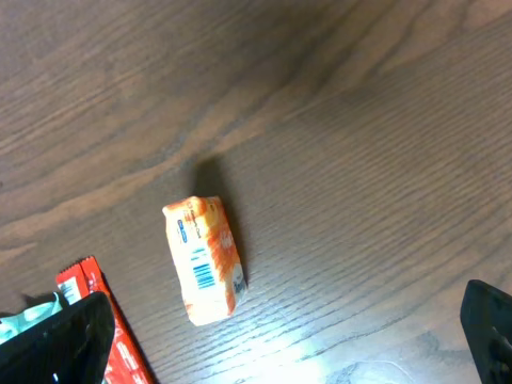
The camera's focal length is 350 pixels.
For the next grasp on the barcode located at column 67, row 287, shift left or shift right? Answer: left
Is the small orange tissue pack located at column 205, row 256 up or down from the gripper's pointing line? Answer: down
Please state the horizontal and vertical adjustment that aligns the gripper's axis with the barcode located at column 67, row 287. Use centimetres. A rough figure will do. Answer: 16 left, 11 down
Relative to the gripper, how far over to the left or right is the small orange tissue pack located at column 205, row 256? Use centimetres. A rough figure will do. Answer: 4 left
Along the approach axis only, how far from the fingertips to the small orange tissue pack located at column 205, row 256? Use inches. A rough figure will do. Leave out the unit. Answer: 4
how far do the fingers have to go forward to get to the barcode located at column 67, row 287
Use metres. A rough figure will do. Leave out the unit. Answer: 0.14
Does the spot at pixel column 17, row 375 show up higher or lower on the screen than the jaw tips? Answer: lower
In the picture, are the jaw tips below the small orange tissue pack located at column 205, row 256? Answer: yes
